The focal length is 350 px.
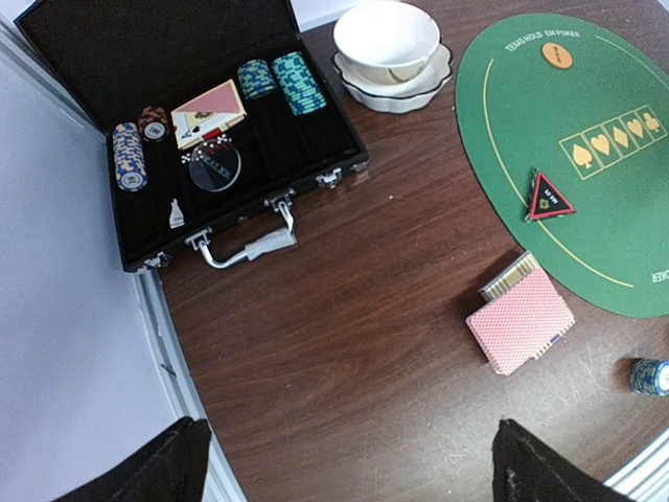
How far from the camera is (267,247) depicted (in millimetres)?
355

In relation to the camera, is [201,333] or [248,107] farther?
[248,107]

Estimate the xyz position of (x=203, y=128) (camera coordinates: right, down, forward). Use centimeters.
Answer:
(-16.7, -15.9, 37.6)

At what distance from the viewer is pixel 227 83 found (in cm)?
38.7

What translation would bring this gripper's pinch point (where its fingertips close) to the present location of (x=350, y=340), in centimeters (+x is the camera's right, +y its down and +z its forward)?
(0.6, 2.4, 24.8)

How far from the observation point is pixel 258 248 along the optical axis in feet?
1.16

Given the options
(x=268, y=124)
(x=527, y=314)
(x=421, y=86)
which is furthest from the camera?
(x=268, y=124)

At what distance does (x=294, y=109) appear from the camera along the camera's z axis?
0.37 meters

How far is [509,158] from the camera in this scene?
0.36 meters

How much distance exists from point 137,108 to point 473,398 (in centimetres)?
52.9

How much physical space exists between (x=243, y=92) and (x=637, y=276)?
0.53 meters

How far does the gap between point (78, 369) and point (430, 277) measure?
14.07 inches

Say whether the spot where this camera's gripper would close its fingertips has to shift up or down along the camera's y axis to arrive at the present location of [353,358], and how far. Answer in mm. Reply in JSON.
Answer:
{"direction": "down", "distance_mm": 41}

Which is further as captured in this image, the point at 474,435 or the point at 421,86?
the point at 421,86

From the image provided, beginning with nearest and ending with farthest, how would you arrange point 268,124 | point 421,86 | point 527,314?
1. point 527,314
2. point 421,86
3. point 268,124

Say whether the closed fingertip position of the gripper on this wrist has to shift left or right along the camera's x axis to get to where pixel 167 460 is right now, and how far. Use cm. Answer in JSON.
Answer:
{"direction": "left", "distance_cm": 4.6}

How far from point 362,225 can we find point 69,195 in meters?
0.35

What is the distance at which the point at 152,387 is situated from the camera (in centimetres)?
36.2

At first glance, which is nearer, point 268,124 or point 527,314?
point 527,314

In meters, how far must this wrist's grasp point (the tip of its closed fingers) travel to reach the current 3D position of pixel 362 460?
0.27

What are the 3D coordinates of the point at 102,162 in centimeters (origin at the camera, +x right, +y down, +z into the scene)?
(-36.0, -14.8, 42.8)

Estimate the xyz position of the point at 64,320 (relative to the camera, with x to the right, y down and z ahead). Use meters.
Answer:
(-0.269, 0.056, 0.262)

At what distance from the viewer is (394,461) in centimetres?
31.2

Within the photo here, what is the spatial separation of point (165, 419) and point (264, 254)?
233 mm

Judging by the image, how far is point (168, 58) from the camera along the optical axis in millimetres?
349

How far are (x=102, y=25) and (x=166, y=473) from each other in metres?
0.44

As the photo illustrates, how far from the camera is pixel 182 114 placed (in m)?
0.38
